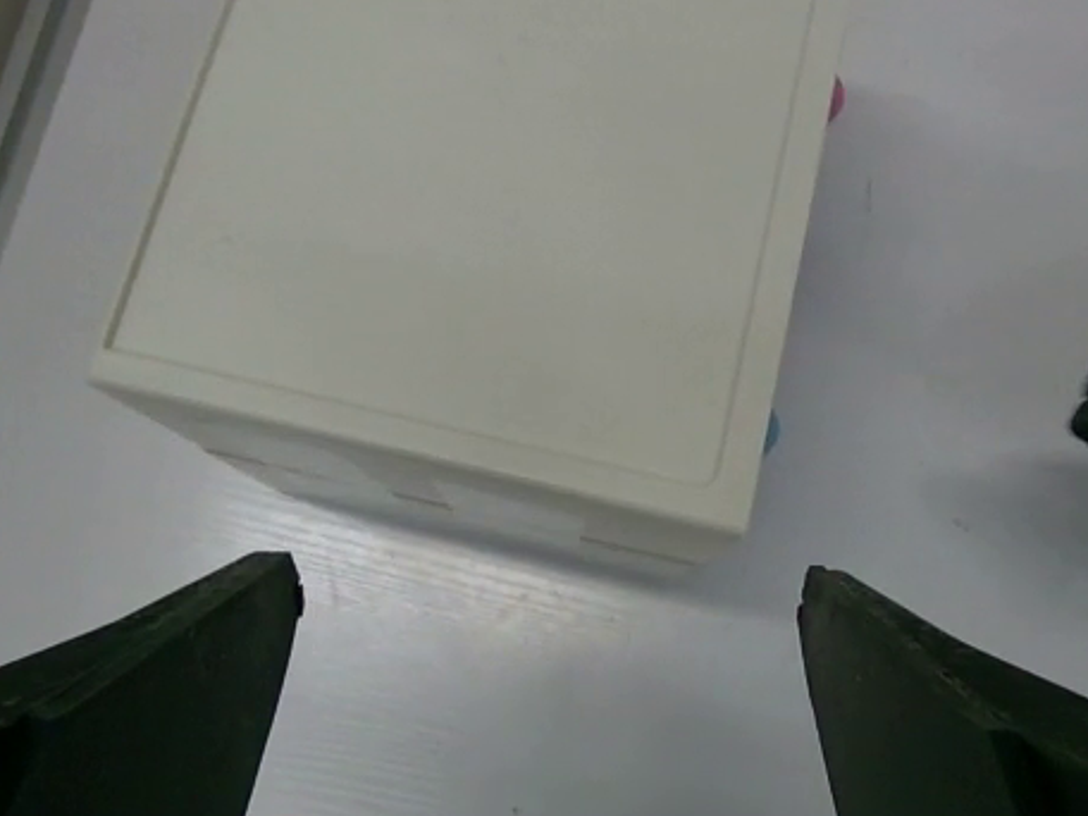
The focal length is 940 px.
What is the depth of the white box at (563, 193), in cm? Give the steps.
Physical size ≈ 16.3 cm
Opposite edges: (190, 121), (801, 239)
Size in the image = sqrt((801 - 190)^2 + (239 - 121)^2) = 622 px
Depth = focal length * physical size / size in the image = 940 * 16.3 / 622 = 24.6 cm
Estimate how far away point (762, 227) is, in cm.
24.3
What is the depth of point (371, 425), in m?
0.231
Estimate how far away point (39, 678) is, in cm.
9.2
